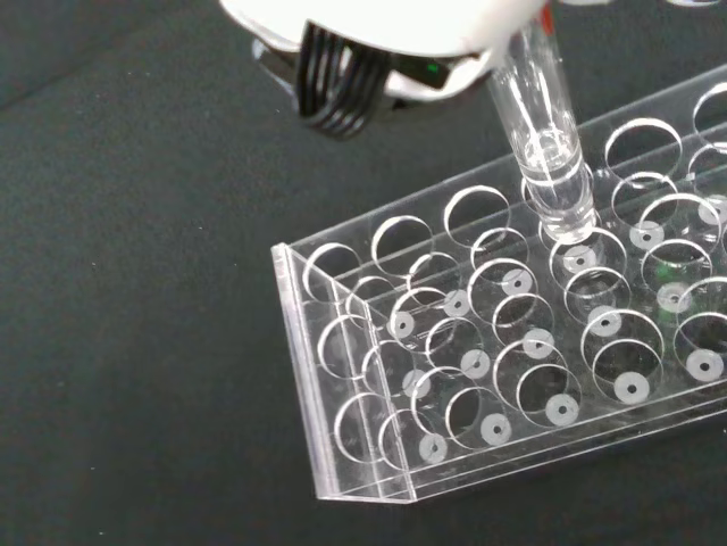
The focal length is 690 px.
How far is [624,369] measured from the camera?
239 millimetres

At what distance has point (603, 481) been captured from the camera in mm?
233

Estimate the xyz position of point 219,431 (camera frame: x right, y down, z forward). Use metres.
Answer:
(-0.061, 0.066, 0.291)

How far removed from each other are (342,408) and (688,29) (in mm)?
198

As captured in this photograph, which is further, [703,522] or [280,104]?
[280,104]

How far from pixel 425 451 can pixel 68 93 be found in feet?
0.927

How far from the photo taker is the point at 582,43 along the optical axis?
0.285 metres

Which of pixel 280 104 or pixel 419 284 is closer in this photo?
pixel 419 284

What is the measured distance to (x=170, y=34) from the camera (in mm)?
374

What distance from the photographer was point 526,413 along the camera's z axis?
24.7cm

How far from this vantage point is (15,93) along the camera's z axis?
406mm

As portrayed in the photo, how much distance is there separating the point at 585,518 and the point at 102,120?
303mm

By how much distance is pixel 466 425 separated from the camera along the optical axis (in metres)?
0.253

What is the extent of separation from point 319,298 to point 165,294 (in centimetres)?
12.0

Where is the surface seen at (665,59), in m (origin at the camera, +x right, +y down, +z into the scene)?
(0.115, -0.083, 0.271)

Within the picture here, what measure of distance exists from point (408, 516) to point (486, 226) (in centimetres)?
11.2

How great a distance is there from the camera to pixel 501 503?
0.796 ft

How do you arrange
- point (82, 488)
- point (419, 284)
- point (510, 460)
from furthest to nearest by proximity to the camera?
point (82, 488) > point (419, 284) > point (510, 460)

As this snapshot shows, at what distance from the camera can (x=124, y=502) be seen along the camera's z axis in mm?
297

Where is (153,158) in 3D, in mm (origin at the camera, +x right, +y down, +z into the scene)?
(-107, -58, 351)

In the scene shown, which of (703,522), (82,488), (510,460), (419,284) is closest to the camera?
(703,522)

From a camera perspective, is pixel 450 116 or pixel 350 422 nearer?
pixel 350 422

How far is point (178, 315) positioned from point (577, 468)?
0.597 feet
